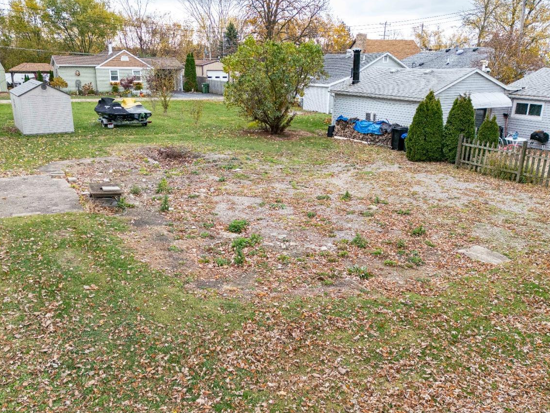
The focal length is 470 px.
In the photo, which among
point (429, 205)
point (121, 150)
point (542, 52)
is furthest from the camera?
point (542, 52)

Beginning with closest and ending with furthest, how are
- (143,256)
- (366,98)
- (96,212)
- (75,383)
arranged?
(75,383) → (143,256) → (96,212) → (366,98)

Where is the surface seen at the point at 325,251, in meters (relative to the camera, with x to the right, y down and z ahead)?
(0.99, 0.89, 9.31)

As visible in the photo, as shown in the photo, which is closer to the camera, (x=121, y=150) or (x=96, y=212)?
(x=96, y=212)

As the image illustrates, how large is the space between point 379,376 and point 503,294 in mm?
3393

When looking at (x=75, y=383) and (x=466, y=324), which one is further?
(x=466, y=324)

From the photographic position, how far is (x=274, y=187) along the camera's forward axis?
14.0m

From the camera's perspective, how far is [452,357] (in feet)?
20.3

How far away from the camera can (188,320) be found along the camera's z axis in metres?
6.47

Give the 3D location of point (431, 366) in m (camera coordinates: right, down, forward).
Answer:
(1.98, 2.03, 5.98)

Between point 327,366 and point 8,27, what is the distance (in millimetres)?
61903

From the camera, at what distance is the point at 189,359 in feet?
18.7

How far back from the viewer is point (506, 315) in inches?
287

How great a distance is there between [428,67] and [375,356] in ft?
111

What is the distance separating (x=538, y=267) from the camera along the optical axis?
9.01 meters

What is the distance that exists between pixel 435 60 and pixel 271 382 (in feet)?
117

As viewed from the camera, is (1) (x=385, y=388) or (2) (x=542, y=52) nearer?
(1) (x=385, y=388)

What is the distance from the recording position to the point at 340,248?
9.47 meters

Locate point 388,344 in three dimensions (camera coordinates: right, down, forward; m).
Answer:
(1.53, 1.87, 6.34)

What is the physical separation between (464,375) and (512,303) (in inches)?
93.3

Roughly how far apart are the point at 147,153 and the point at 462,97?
473 inches

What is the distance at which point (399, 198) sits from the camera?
13412mm

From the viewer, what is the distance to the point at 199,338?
611cm
